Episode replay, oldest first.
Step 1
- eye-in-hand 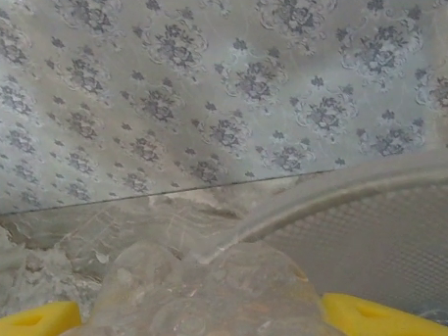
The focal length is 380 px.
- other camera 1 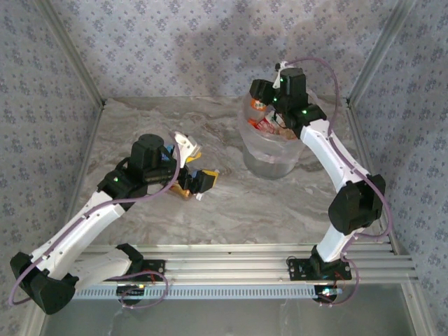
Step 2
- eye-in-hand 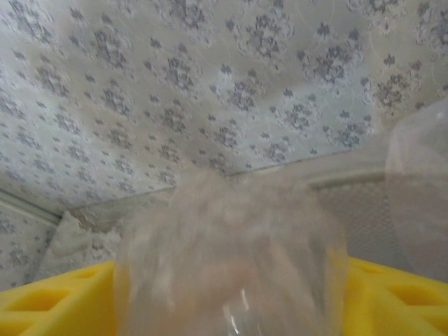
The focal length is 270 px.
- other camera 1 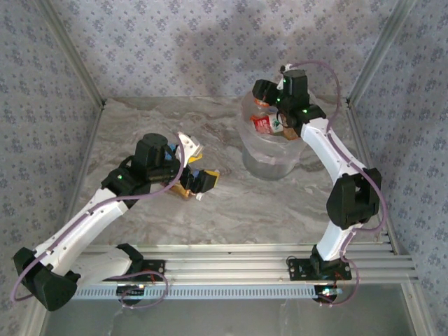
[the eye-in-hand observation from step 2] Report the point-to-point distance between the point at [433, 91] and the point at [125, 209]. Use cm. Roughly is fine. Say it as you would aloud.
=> fifty-nine centimetres
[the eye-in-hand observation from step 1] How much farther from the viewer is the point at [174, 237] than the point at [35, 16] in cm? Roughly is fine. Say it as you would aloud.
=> sixteen centimetres
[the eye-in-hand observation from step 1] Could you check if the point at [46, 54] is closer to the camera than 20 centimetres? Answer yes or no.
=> no
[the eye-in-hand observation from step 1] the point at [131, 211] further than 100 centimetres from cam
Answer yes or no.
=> no
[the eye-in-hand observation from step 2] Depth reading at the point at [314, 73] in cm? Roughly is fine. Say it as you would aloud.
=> thirty-three centimetres
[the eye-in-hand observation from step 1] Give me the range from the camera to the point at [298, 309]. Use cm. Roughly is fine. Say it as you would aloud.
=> eight centimetres
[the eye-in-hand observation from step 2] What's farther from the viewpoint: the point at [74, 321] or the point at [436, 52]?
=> the point at [436, 52]
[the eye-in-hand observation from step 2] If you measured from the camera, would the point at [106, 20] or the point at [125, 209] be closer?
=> the point at [106, 20]
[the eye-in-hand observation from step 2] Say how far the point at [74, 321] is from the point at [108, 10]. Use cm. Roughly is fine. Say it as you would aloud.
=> thirty-one centimetres
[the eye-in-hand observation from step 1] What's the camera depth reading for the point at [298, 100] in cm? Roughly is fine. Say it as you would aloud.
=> forty-one centimetres
